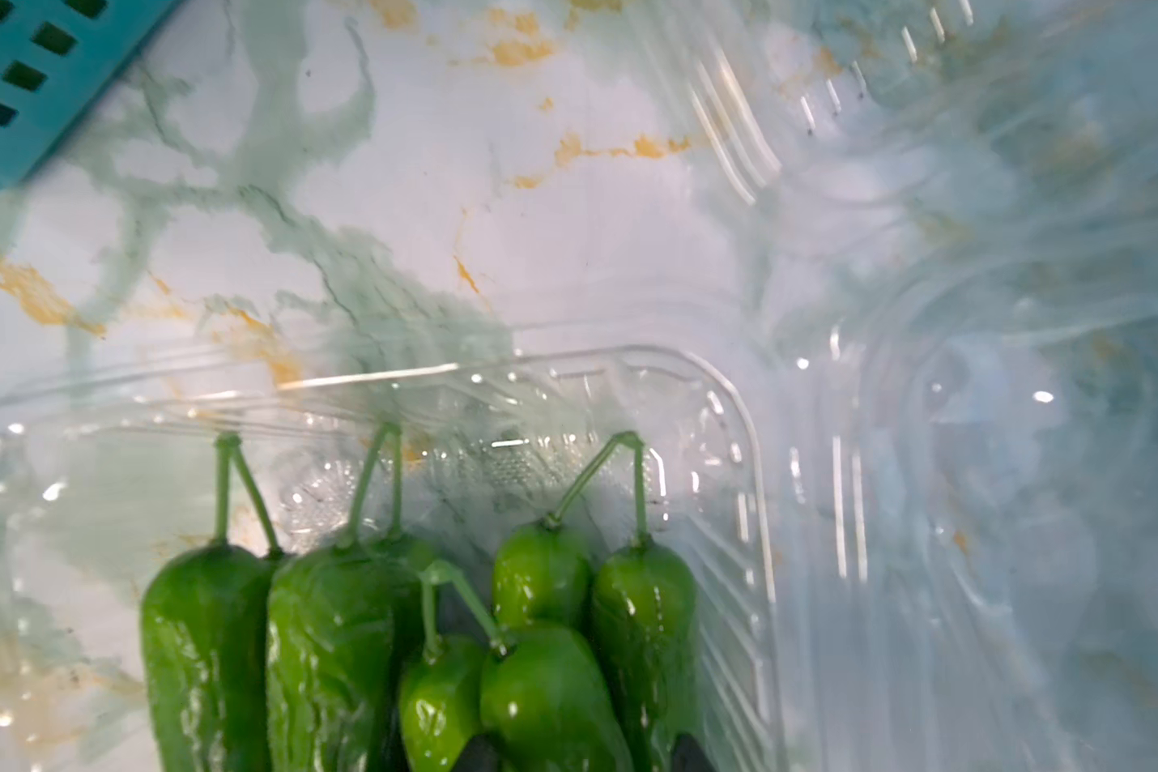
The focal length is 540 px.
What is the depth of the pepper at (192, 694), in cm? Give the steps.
Physical size ~ 2.2 cm
Edge pixels: (147, 695), (264, 693)
Size in the image = sqrt((264 - 147)**2 + (695 - 693)**2) = 117 px
Distance = focal length * physical size / size in the image = 540 * 2.2 / 117 = 10.2 cm
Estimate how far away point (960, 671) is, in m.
0.122
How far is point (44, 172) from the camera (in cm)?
14.8
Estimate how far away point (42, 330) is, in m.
0.149
